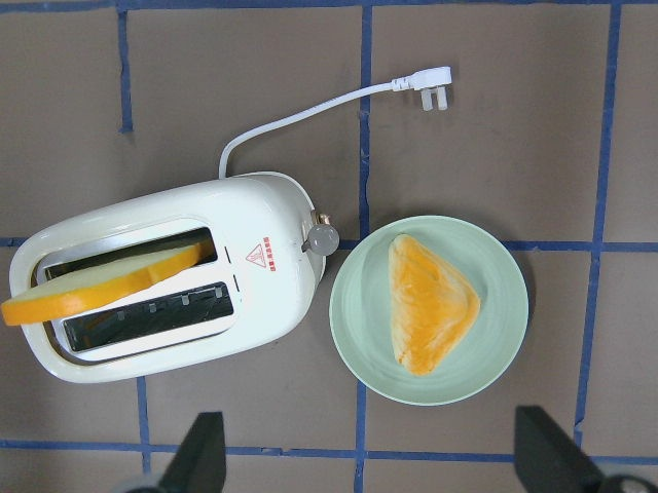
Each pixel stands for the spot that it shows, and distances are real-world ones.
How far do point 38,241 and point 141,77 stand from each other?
0.704ft

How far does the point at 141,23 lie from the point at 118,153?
0.131 m

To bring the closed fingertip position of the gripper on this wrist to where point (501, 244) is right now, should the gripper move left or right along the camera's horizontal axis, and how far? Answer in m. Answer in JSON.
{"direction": "right", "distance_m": 0.154}

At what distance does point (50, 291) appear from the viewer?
0.970 ft

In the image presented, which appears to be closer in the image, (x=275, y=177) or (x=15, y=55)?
(x=275, y=177)

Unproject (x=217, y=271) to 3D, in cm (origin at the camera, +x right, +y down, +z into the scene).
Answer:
(-8.3, 1.8, 35.0)

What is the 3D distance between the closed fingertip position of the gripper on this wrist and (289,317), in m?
0.195

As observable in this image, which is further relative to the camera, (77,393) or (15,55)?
(77,393)

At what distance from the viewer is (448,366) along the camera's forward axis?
0.503m

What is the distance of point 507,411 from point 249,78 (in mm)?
442

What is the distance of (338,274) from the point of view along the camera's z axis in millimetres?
476

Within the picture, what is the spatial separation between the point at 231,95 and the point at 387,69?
0.156 metres

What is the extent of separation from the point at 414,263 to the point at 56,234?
0.302 meters

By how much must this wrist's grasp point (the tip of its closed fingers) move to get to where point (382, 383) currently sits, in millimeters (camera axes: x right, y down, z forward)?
(43, 87, 342)

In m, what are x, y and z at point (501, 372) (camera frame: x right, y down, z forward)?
(0.172, 0.128, 0.484)

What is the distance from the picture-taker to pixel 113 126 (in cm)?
49.0

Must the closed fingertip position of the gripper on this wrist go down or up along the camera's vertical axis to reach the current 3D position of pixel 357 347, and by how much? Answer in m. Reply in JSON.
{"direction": "down", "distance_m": 0.049}

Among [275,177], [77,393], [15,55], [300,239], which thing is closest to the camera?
[300,239]

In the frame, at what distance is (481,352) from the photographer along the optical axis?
0.499 metres

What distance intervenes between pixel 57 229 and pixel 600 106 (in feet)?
1.617

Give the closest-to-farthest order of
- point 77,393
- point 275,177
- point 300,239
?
point 300,239 → point 275,177 → point 77,393

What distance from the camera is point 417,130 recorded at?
476 mm

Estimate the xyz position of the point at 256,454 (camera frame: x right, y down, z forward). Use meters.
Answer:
(-0.084, 0.235, 0.541)

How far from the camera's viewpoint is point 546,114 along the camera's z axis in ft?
1.534

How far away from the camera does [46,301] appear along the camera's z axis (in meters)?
0.282

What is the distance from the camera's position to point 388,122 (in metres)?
0.476
